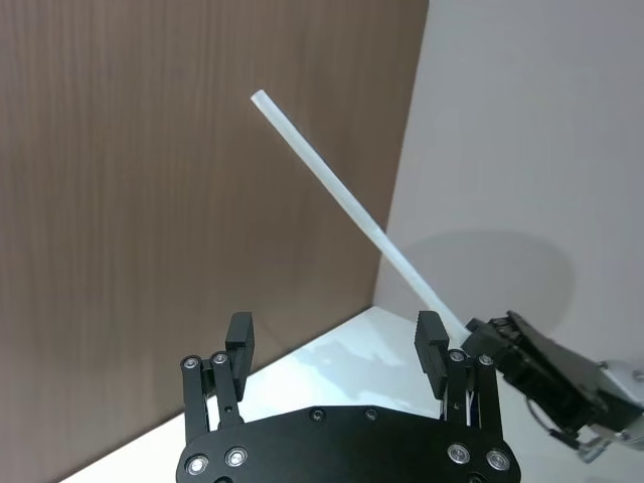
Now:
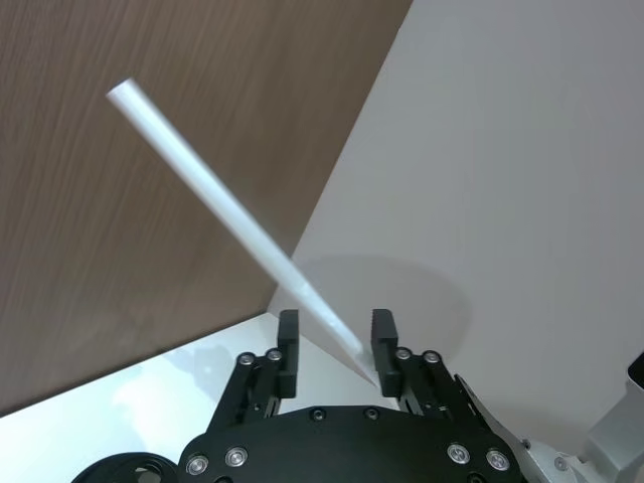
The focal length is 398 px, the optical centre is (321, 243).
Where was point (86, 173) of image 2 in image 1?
[198, 221]
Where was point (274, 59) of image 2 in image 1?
[316, 89]
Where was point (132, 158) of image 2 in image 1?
[226, 201]
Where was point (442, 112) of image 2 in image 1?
[490, 78]
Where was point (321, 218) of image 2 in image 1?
[401, 210]
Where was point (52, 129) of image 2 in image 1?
[170, 196]
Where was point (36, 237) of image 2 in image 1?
[177, 275]
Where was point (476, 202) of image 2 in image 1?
[549, 155]
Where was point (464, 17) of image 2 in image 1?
out of view
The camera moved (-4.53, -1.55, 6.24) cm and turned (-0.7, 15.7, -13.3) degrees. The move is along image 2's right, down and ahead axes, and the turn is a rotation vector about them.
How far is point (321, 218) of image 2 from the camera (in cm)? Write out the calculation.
Match in image 1: (401, 210)
Lens distortion: small
Without the rotation = (401, 210) rotated by (0.7, -15.7, 13.3) degrees = (298, 212)
Disparity in x = 298 − 321 = -23 px
Pixels from centre = 298 − 321 = -23 px
Depth = (focal length × move right − pixels from centre × move ahead) / disparity = (398 × (-4.53) − (-23) × 6.24) / (-23) = (-1802.94 − (-143.52)) / (-23) = -1659.42 / (-23) = 72.1 cm
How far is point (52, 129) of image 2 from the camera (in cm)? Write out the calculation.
Match in image 1: (170, 196)
Lens distortion: small
Without the rotation = (170, 196) rotated by (0.7, -15.7, 13.3) degrees = (47, 130)
Disparity in x = 47 − 52 = -5 px, too small to triangulate
Depth by eye ≈ 27.8 cm
